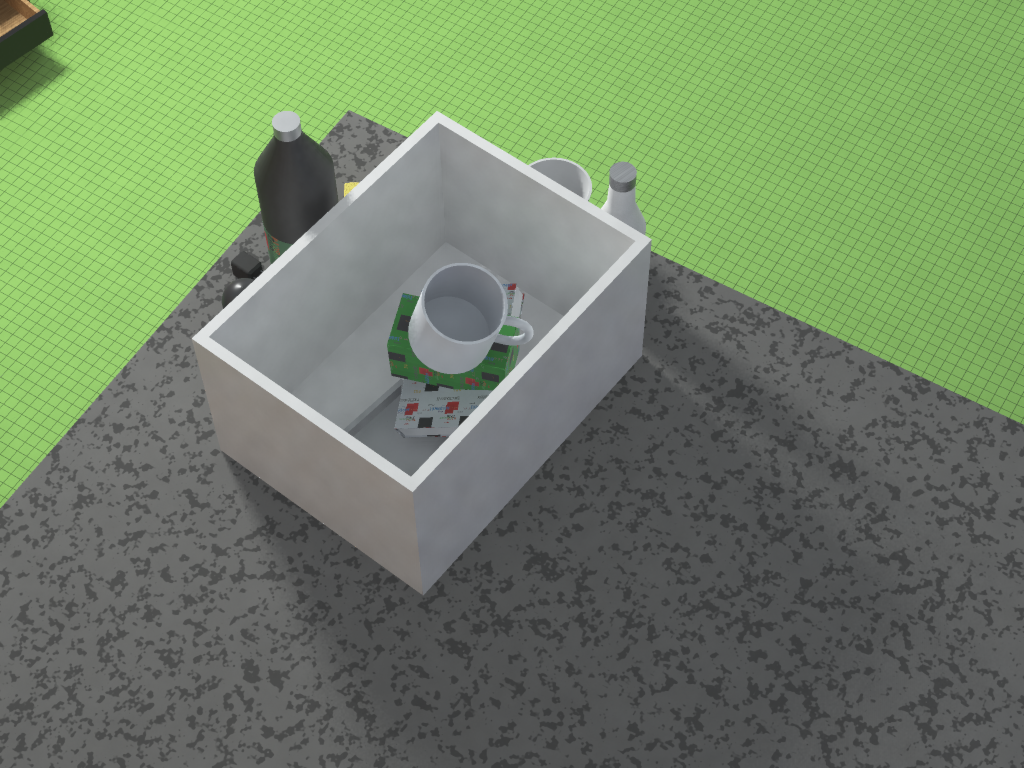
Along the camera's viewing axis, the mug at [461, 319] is 2.04m out.
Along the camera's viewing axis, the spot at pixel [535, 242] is 2.15m out.
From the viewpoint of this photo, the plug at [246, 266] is 2.24m away.
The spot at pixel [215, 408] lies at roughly 2.05m from the camera.
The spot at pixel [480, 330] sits 2.04m from the camera.
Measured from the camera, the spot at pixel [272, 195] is 2.04m away.
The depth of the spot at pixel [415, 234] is 2.21m.
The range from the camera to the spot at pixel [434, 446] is 2.12m.
